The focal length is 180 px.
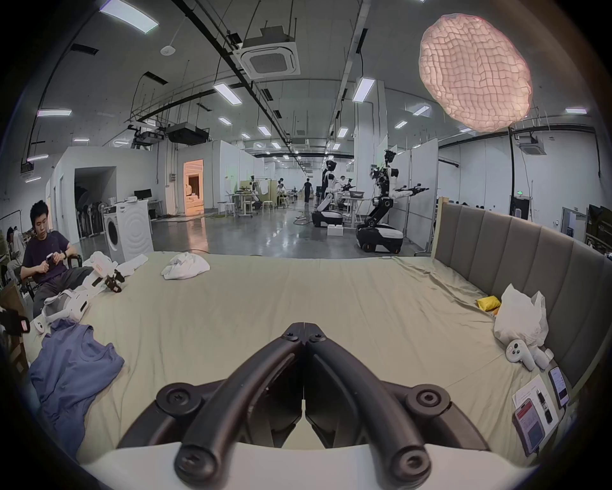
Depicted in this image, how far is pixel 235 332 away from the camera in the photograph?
1.358ft

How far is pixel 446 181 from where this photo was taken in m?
6.390

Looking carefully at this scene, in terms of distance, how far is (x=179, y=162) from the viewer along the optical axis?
5611 mm

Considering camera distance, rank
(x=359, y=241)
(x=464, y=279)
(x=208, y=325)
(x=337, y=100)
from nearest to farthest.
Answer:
(x=208, y=325) < (x=464, y=279) < (x=359, y=241) < (x=337, y=100)

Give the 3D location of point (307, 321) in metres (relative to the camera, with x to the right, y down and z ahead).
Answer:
(0.003, 0.213, 0.481)

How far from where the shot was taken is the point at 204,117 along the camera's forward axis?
197.06 inches

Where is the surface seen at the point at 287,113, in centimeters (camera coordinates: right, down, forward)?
(-77.8, -531.9, 601.1)

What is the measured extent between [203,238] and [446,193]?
9.343 m

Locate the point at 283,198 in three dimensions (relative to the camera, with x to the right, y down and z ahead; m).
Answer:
(-0.873, -1.761, 6.637)

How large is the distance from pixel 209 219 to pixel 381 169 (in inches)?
197.91

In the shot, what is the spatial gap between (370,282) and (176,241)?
3757mm

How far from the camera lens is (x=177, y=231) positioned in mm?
3838

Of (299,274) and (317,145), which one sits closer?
(299,274)

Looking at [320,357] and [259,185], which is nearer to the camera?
[320,357]

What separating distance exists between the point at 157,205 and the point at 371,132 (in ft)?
26.446

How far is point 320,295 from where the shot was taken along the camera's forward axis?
2.009 ft

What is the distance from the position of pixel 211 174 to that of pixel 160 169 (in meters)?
2.187

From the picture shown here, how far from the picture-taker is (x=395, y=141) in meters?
5.796

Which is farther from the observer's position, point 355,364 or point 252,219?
point 252,219

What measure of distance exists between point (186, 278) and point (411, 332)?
0.854 meters

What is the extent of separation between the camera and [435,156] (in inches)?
75.68

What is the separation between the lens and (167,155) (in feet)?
16.605

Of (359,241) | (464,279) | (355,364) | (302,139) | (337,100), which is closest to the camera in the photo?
(355,364)
